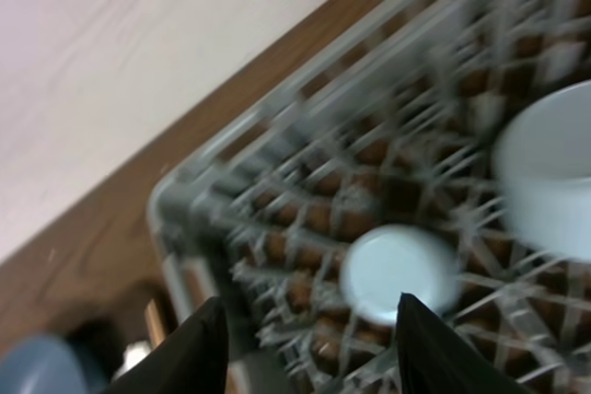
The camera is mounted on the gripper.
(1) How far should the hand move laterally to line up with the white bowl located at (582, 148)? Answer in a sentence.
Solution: The left-right offset of the white bowl located at (582, 148) with respect to the end effector is 139 mm to the right.
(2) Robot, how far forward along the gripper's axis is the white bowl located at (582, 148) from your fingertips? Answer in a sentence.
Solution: For the fingertips to be even with the white bowl located at (582, 148), the arm must advance 106 mm.
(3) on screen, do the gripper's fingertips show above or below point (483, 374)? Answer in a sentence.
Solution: The gripper's fingertips appear above point (483, 374) in the picture.
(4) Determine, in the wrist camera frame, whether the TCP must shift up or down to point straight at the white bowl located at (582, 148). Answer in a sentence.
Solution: Going by the hand-eye camera, the hand must shift toward the white bowl located at (582, 148) up.
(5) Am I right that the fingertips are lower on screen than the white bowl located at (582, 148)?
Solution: Yes.
